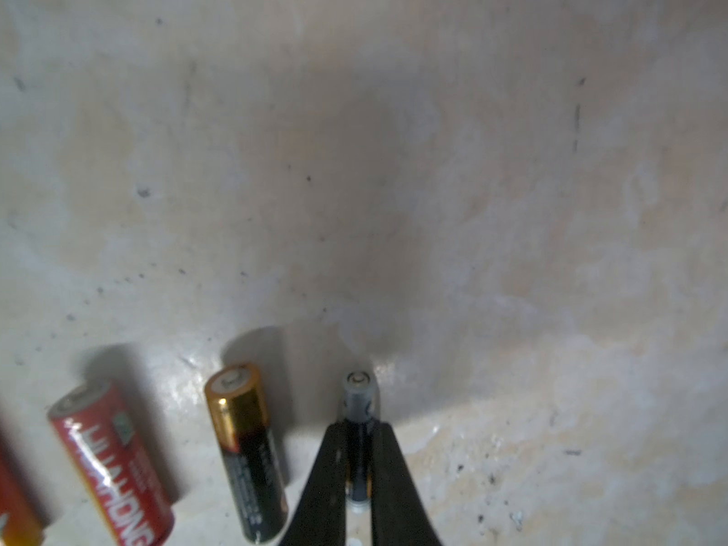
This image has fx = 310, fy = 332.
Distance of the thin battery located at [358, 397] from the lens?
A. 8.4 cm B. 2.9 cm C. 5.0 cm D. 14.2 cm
A
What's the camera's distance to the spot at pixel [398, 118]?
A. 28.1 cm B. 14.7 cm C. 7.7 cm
C
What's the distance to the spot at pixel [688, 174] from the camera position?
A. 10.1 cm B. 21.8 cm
A
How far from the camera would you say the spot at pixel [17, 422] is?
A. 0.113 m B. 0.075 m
B
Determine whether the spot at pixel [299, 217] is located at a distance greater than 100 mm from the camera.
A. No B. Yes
A
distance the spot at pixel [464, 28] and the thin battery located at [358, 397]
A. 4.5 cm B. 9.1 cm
B
